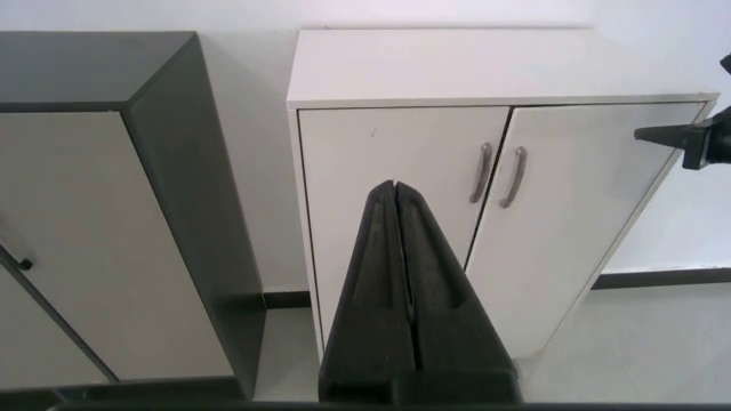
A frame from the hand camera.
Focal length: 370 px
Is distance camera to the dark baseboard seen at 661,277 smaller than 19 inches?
no
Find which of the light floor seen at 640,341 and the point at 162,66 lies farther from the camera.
the light floor seen at 640,341
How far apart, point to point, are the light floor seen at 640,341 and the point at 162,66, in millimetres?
1299 millimetres
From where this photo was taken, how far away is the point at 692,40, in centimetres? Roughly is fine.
72 centimetres
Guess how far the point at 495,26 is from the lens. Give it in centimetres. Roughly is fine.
66 centimetres
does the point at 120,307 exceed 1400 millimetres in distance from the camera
no
